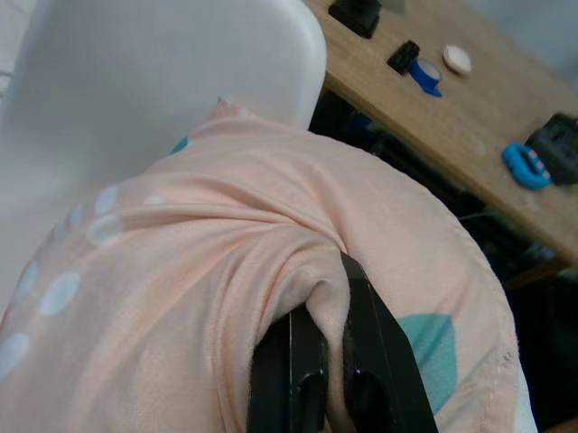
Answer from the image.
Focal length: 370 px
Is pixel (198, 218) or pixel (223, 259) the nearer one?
Pretty sure it's pixel (223, 259).
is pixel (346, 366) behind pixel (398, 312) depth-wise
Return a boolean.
false
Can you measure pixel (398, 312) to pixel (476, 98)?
I'd say 617mm.
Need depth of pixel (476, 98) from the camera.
607mm, roughly.
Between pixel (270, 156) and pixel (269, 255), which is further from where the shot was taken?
The farther one is pixel (270, 156).
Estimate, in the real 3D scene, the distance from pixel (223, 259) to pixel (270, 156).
Somewhere around 59mm.
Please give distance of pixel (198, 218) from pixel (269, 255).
It comes to 41mm.
